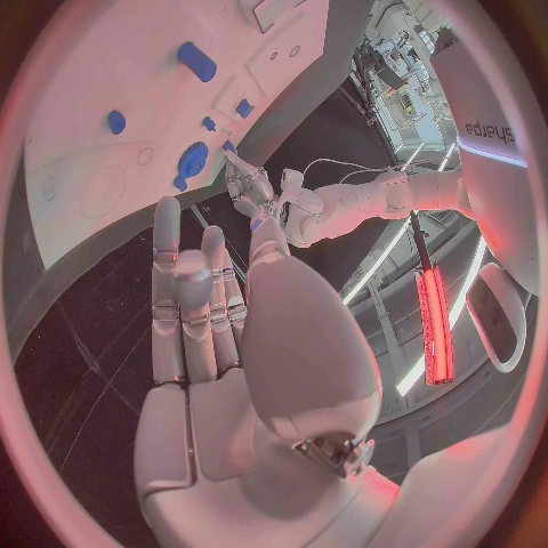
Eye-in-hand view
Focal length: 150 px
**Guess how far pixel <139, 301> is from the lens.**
22.7 in.

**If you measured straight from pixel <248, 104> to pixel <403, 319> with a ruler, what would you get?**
121.6 in.

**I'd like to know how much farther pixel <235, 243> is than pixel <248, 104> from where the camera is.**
32.3 in.

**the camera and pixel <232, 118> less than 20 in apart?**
Yes.

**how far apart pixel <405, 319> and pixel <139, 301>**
131.6 in.

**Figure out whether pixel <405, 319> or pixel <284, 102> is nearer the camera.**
Pixel <284, 102>.

